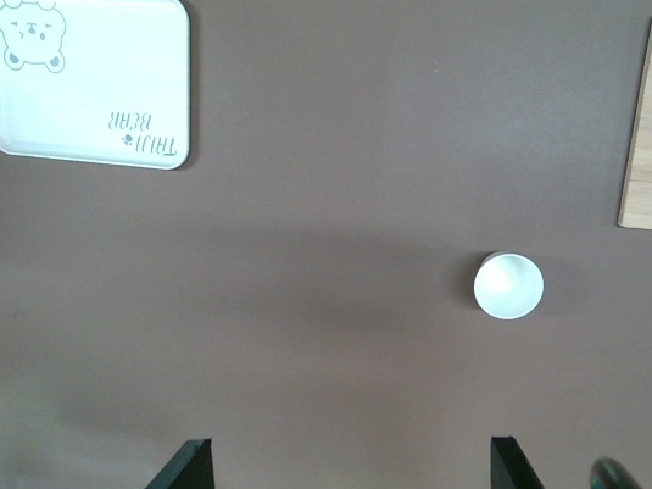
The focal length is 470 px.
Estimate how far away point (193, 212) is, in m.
0.667
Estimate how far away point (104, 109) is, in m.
0.652
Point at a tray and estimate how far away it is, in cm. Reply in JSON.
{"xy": [92, 64], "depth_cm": 64.2}
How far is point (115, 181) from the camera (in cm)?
67.7
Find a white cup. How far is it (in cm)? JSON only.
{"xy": [508, 281], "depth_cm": 59.8}
